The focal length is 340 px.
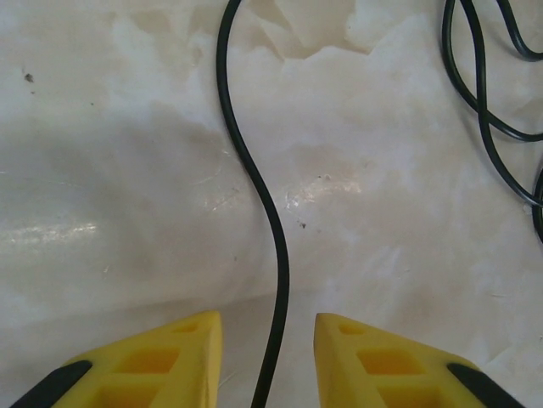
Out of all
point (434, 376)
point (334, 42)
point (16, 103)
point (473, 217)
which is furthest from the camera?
point (473, 217)

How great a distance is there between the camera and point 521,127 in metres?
0.148

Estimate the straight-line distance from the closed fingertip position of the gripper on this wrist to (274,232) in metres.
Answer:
0.029

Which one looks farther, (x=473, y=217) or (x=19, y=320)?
(x=473, y=217)

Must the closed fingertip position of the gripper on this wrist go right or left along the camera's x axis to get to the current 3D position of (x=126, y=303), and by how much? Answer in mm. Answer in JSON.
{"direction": "left", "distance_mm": 40}

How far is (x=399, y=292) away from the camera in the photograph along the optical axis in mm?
126

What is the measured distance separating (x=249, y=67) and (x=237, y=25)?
1.3 centimetres

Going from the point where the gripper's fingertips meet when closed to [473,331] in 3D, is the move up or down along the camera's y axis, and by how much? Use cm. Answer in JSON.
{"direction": "down", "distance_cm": 1.8}

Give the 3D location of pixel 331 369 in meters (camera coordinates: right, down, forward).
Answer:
(0.014, 0.036, 0.073)

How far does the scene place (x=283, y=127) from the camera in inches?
4.32

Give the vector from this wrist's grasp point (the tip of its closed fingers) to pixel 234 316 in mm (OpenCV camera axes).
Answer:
(-11, 0, 11)

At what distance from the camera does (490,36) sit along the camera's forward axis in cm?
14.1

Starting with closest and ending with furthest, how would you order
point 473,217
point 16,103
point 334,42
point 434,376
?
point 434,376, point 16,103, point 334,42, point 473,217

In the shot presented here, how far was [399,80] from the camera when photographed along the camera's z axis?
125mm

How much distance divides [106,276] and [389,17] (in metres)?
0.131

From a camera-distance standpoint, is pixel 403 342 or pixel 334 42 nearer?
pixel 403 342

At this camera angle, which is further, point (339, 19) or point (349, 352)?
point (339, 19)

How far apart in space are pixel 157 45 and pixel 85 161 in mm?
39

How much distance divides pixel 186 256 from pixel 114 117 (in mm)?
44

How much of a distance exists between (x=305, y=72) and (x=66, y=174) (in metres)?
0.080

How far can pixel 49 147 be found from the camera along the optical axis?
0.287 ft

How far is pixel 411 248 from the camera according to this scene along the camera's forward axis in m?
0.128

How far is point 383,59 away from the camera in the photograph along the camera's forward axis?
123 millimetres

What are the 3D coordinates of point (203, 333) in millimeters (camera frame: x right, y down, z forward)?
(-14, 29, 77)

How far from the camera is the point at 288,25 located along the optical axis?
11.0 centimetres

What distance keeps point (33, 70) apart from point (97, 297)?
0.063 meters

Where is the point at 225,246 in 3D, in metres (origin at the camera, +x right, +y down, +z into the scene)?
(-0.013, 0.012, 0.104)
